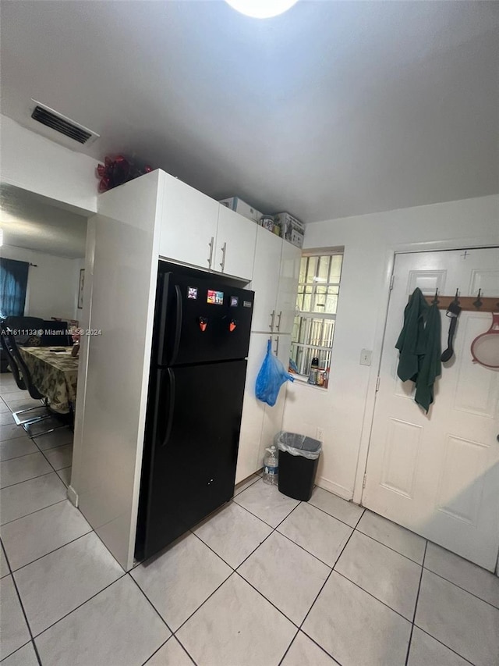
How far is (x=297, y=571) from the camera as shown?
1501 mm

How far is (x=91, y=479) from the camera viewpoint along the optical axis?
5.49 ft

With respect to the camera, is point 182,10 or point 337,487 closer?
point 182,10

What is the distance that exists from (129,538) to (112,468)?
366 mm

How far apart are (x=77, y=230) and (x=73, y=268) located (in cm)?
184

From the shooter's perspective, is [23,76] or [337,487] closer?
[23,76]

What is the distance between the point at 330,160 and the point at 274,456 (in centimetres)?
229

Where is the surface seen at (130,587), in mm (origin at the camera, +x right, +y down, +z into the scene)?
(-613, 1310, 1323)

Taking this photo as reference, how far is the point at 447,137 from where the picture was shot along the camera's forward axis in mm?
1207

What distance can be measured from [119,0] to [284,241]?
1.54m

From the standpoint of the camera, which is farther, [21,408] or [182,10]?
[21,408]

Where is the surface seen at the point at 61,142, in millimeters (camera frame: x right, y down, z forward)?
(-1064, -1079, 1456)

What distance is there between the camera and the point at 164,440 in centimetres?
137

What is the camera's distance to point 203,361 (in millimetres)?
1535

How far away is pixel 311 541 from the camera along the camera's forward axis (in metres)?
1.73

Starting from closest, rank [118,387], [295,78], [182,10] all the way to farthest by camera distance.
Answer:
[182,10]
[295,78]
[118,387]

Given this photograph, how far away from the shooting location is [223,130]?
4.32ft

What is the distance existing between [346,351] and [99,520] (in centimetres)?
212

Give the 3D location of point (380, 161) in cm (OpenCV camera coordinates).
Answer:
(73, -96, 143)

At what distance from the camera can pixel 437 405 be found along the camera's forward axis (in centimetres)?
183

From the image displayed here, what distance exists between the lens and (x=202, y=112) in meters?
1.21

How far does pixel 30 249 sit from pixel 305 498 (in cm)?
533

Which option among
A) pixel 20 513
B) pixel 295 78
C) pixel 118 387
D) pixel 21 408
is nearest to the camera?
pixel 295 78
